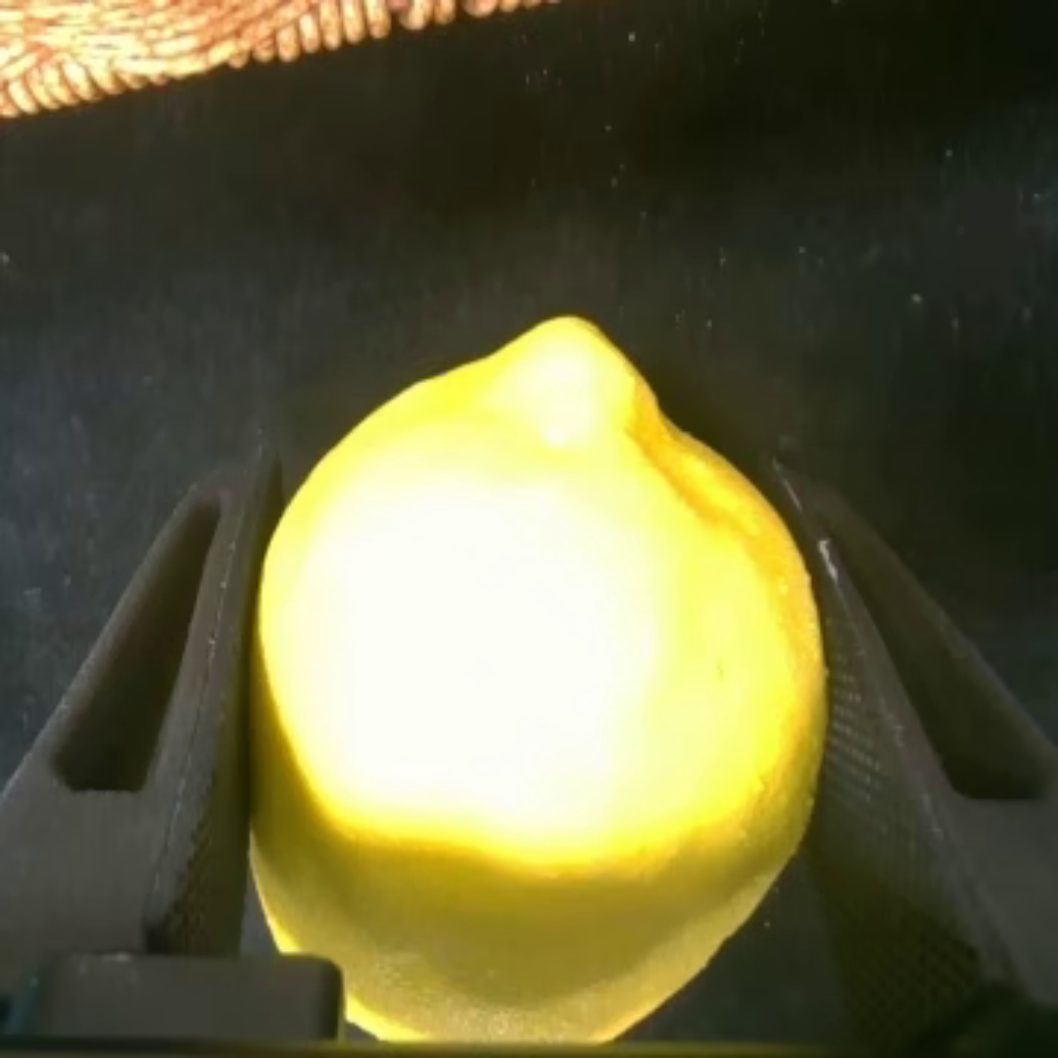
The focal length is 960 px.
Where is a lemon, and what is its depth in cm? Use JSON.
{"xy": [542, 662], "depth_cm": 8.9}
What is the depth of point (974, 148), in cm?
11.5
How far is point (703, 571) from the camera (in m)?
0.095
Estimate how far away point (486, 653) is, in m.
0.090
